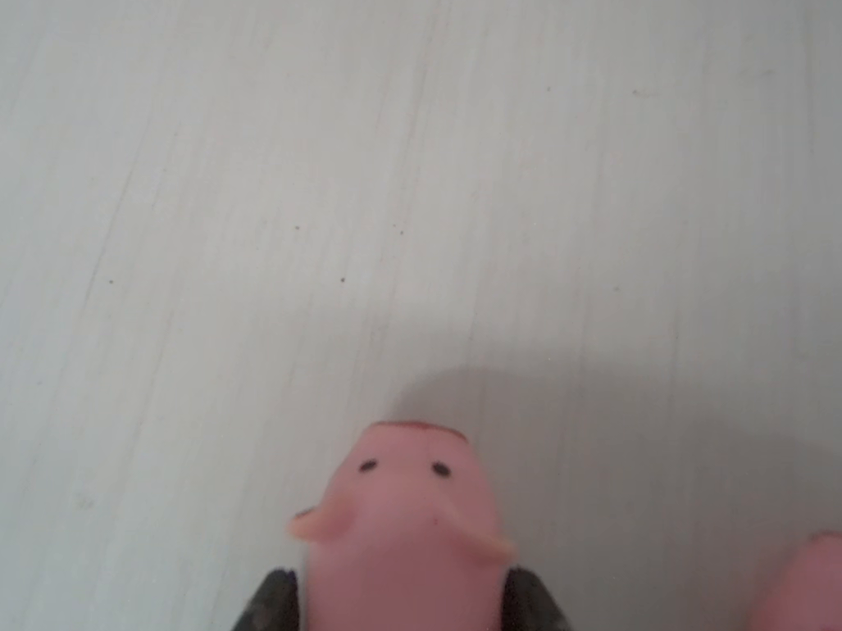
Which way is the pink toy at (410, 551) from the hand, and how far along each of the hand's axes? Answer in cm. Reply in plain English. 0.4 centimeters to the right, 1.9 centimeters up and 0.7 centimeters back to reach the pink toy at (410, 551).
